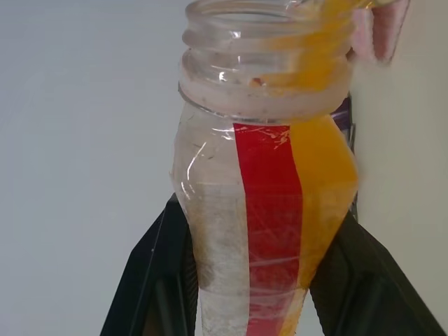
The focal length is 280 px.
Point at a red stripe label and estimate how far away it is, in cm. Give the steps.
Location: (269, 224)
Endpoints: (248, 230), (300, 227)
Span in pixels = sqrt((300 - 248)^2 + (230 - 227)^2) = 52 px
True span ≈ 1.1 cm
Distance from the camera = focal length * true span / span in pixels = 280 * 1.1 / 52 = 5.9 cm
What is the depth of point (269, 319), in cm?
8.3
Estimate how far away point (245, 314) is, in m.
0.08
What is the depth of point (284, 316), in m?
0.08
